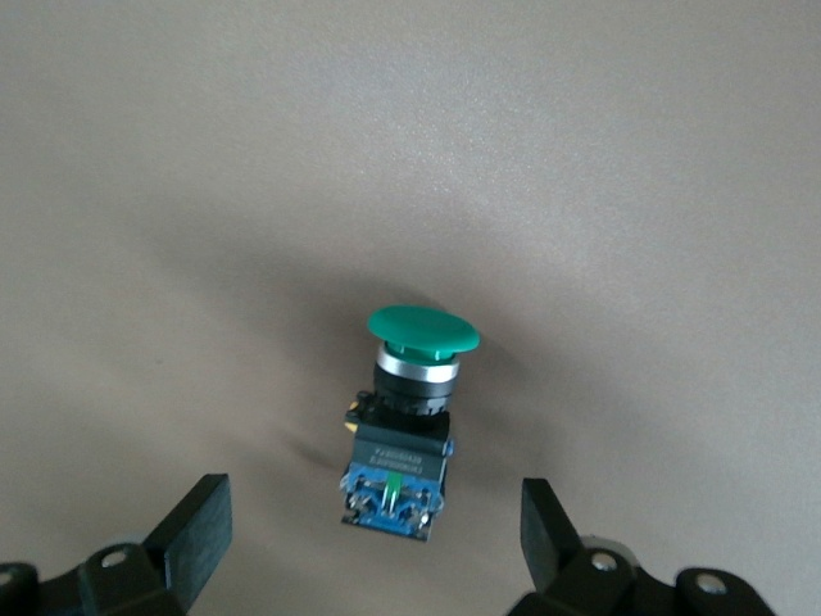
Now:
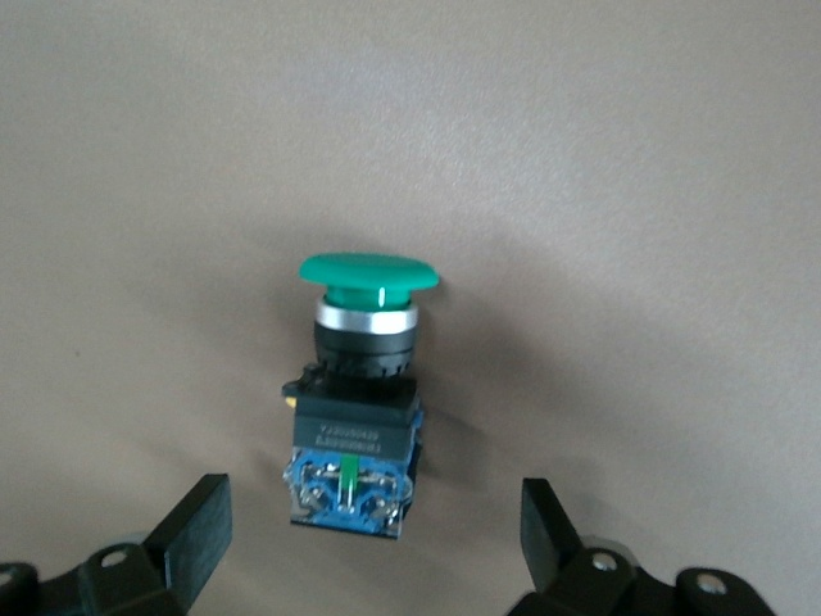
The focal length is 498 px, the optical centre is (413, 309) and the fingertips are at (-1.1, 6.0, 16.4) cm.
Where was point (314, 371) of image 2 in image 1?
[367, 399]
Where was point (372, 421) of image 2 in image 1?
[417, 449]
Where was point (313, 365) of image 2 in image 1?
[366, 392]
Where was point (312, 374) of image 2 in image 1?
[365, 401]
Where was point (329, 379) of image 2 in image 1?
[382, 409]
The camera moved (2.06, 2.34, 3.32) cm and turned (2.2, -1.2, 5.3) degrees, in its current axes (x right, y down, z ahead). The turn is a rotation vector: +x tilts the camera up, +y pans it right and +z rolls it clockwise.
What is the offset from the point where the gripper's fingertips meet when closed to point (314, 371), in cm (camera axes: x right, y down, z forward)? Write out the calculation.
Same point in image 1: (367, 399)
Lens distortion: small
Without the rotation = (367, 399) rotated by (-2.2, 1.2, -5.3) degrees = (387, 422)
Parallax in x = 387 - 314 = 73 px
Pixels from centre = 387 - 413 = -26 px
Depth = (focal length * move right - pixels from centre * move ahead) / parallax = (498 * 2.06 - (-26) * 3.32) / 73 = (1025.88 - (-86.32)) / 73 = 1112.2 / 73 = 15.2 cm
Right of the camera = (x - centre x) * depth / focal length = (314 - 413) * 15.2 / 498 = -3.0 cm
Down from the camera = (y - centre y) * depth / focal length = (371 - 309) * 15.2 / 498 = 1.9 cm
Offset = (right, down, depth) - fingertips = (-3.0, 1.9, 15.2) - (-1.1, 6.0, 16.4) = (-1.9, -4.1, -1.2) cm
Is that point where the fingertips would close? no
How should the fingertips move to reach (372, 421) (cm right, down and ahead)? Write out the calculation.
Same point in image 1: (417, 449)
Lens distortion: small
Without the rotation = (417, 449) rotated by (-2.2, 1.2, -5.3) degrees = (441, 468)
Parallax in x = 441 - 372 = 69 px
Pixels from centre = 441 - 413 = 28 px
Depth = (focal length * move right - pixels from centre * move ahead) / parallax = (498 * 2.06 - 28 * 3.32) / 69 = (1025.88 - 92.96) / 69 = 932.92 / 69 = 13.5 cm
Right of the camera = (x - centre x) * depth / focal length = (372 - 413) * 13.5 / 498 = -1.1 cm
Down from the camera = (y - centre y) * depth / focal length = (421 - 309) * 13.5 / 498 = 3.0 cm
Offset = (right, down, depth) - fingertips = (-1.1, 3.0, 13.5) - (-1.1, 6.0, 16.4) = (0.0, -3.0, -2.9) cm
Is that point where the fingertips would close? no
